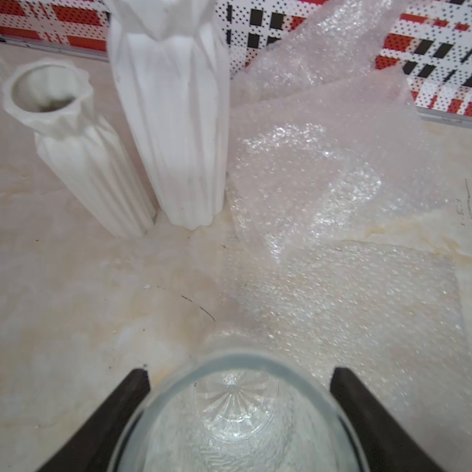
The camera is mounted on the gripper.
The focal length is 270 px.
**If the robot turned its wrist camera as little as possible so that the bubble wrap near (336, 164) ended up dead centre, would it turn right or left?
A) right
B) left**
A

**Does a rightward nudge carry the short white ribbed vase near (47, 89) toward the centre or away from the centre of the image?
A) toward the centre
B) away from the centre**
A

